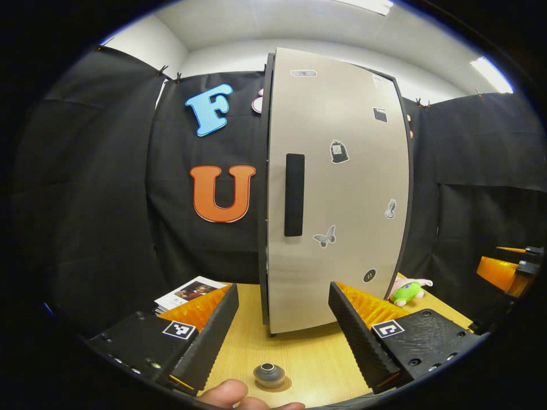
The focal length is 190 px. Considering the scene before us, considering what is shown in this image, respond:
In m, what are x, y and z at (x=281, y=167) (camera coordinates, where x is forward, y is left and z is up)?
(0.296, -0.012, 0.070)

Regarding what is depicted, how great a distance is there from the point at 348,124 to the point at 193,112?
31.60 inches

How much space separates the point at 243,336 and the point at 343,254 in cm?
45.4

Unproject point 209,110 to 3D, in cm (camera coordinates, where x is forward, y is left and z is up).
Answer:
(76.1, 32.9, 53.8)

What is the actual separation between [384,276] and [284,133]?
0.457m

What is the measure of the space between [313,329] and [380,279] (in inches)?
12.32

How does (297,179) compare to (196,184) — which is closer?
(297,179)

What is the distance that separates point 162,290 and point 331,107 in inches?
44.89

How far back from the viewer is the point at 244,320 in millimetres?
524

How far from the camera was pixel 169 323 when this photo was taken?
0.068 metres

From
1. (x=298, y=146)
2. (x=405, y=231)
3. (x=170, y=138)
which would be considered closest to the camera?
(x=298, y=146)

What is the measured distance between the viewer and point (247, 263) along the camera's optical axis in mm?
805

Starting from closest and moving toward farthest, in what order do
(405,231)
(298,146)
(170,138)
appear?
(298,146), (405,231), (170,138)

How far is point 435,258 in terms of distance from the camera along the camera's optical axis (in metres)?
0.814

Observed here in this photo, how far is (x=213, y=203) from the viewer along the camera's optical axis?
0.787 m

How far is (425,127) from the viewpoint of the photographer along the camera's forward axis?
79.4cm

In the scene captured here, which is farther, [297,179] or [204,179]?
[204,179]

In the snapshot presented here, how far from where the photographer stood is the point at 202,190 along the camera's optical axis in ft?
2.566

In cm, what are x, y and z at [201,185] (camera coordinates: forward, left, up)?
(78.1, 32.9, 9.9)

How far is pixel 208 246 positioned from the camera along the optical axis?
0.795 m

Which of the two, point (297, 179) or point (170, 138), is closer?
point (297, 179)

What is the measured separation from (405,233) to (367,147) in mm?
269

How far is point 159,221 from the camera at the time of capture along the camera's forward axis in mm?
776
